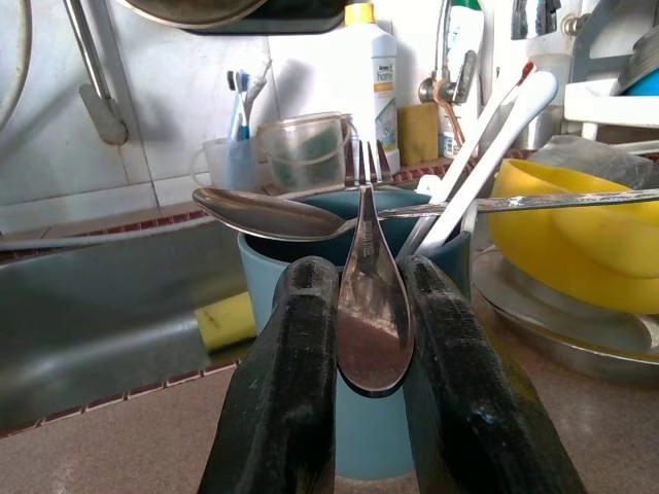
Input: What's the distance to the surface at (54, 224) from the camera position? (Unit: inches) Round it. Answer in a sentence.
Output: The distance between the lens and the surface at (54, 224) is 21 in.
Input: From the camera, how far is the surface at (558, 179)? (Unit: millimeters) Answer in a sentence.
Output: From where the picture was taken, the surface at (558, 179) is about 268 mm away.
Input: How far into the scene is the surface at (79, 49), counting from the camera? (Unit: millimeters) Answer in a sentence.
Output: Measured from the camera, the surface at (79, 49) is 496 mm away.
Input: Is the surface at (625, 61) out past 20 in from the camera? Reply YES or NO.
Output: YES
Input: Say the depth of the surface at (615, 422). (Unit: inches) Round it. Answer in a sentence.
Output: Measured from the camera, the surface at (615, 422) is 7 in away.
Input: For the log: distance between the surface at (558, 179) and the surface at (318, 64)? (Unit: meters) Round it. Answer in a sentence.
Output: A string stretched from the surface at (558, 179) to the surface at (318, 64) would measure 0.44 m.
